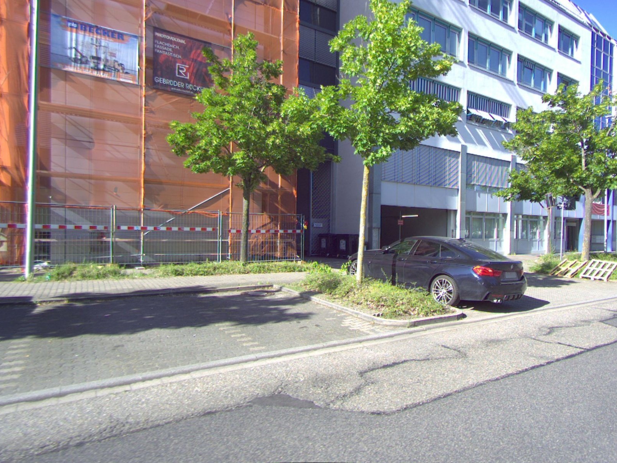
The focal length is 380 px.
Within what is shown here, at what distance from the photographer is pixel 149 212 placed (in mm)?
14284

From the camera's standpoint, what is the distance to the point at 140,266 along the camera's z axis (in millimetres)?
12378

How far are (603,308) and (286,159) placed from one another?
33.1 ft

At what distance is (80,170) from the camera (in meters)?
12.2

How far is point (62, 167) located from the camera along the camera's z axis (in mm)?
12783

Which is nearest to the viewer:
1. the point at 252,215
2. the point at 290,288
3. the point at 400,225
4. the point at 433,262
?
the point at 433,262

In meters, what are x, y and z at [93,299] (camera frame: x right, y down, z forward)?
(-4.08, 1.24, 7.30)

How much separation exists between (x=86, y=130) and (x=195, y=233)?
5.02 m

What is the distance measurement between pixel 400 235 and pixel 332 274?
19.9 meters

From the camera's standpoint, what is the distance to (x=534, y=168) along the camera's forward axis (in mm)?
20901

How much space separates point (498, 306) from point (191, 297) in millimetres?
6279

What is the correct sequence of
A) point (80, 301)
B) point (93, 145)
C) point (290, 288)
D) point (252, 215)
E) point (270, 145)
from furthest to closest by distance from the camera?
point (252, 215) → point (93, 145) → point (270, 145) → point (290, 288) → point (80, 301)

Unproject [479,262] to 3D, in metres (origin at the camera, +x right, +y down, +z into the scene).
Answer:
(3.36, 0.59, 7.41)

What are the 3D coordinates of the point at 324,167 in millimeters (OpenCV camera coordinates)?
(943, -3701, 22950)

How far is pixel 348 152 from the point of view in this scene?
21430 mm

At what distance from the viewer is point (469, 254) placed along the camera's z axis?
7581 millimetres

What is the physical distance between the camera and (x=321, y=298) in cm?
765

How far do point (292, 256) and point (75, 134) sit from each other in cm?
865

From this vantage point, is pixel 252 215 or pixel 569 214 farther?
pixel 569 214

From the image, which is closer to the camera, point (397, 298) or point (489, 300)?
point (397, 298)

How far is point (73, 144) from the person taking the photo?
13011 millimetres

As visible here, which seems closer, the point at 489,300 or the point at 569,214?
the point at 489,300

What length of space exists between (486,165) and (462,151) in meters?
2.73
